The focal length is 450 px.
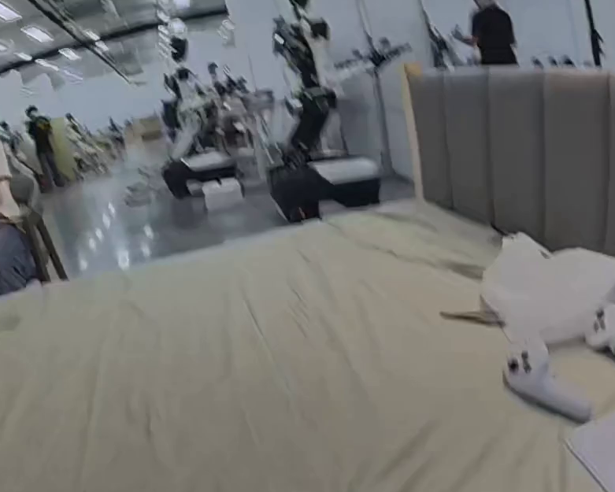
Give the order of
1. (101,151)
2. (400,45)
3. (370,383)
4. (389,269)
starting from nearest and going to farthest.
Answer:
1. (370,383)
2. (389,269)
3. (400,45)
4. (101,151)

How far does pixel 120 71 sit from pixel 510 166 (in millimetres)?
6959

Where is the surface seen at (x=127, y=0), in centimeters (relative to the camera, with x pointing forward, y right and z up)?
(644.4, -261.1, 422.4)

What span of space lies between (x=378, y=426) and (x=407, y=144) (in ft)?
10.157

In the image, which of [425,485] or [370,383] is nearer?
[425,485]

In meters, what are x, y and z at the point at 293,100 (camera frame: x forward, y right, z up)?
(2.820, -0.047, 0.921)

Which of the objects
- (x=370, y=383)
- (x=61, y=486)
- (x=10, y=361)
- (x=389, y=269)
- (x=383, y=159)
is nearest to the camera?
(x=61, y=486)

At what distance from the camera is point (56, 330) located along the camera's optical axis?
75.6cm

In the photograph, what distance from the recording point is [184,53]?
12.949ft

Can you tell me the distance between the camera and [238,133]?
4.468 m

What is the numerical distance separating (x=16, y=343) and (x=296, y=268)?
588 millimetres

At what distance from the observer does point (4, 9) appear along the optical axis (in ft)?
17.851

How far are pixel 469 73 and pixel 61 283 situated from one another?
110.5 centimetres

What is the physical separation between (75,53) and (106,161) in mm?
2086

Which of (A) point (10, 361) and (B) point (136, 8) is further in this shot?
(B) point (136, 8)

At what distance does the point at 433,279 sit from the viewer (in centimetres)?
80.4

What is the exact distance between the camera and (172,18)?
6520 mm

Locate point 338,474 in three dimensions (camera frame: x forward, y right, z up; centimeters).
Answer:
(41.6, 4.5, -22.2)

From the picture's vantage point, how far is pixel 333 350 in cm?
63.2

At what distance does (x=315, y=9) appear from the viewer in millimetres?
2718

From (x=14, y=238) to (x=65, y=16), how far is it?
264.98 inches

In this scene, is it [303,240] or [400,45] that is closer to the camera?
[303,240]

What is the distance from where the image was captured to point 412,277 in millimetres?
828
